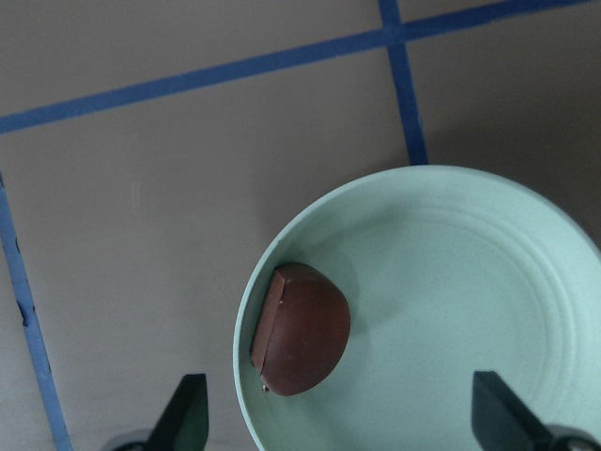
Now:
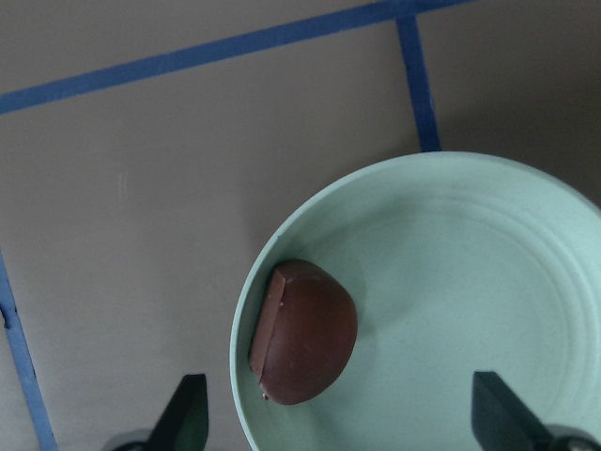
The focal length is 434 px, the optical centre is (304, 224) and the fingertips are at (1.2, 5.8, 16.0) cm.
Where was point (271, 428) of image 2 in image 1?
[271, 420]
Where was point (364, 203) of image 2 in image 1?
[357, 211]
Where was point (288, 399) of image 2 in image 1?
[287, 390]
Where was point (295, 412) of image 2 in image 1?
[293, 404]
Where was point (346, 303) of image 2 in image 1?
[340, 303]
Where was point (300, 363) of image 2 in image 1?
[298, 356]
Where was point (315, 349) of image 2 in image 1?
[311, 344]
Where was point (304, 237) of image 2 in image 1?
[302, 241]
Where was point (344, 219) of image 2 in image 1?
[339, 226]
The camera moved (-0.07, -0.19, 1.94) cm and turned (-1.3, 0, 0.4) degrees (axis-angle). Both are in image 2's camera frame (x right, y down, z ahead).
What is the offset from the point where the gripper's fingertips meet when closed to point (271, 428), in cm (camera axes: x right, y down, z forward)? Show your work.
Match in image 1: (271, 420)
Lens distortion: small
Corrected for the turn = (271, 420) rotated by (1.3, 0, -0.4) degrees = (273, 408)
Disparity in y = 408 - 428 = -20 px
Pixels from centre = 408 - 224 = 184 px
Depth = (focal length · move down - pixels from centre · move ahead) / disparity = (434 · (-0.19) - 184 · 1.94) / (-20) = (-82.46 - 356.96) / (-20) = -439.42 / (-20) = 22.0 cm
Right of the camera = (x - centre x) · depth / focal length = (271 - 304) · 22.0 / 434 = -1.7 cm
Down from the camera = (y - centre y) · depth / focal length = (428 - 224) · 22.0 / 434 = 10.3 cm
From the fingertips = (right, down, depth) - fingertips = (-1.7, 10.3, 22.0) - (1.2, 5.8, 16.0) = (-2.9, 4.5, 6.0) cm
If I closed now, would that point be between the fingertips? no
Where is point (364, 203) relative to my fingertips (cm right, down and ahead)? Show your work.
Match in image 1: (357, 211)
Lens distortion: small
Corrected for the turn = (357, 211) rotated by (1.3, 0, -0.4) degrees = (357, 201)
Disparity in x = 357 - 364 = -7 px, too small to triangulate
Depth ≈ 20.9 cm
Right of the camera = (x - centre x) · depth / focal length = (364 - 304) · 20.9 / 434 = 2.9 cm
Down from the camera = (y - centre y) · depth / focal length = (203 - 224) · 20.9 / 434 = -1.0 cm
From the fingertips = (right, down, depth) - fingertips = (2.9, -1.0, 20.9) - (1.2, 5.8, 16.0) = (1.7, -6.8, 4.9) cm
If I closed now, would that point be between the fingertips? no
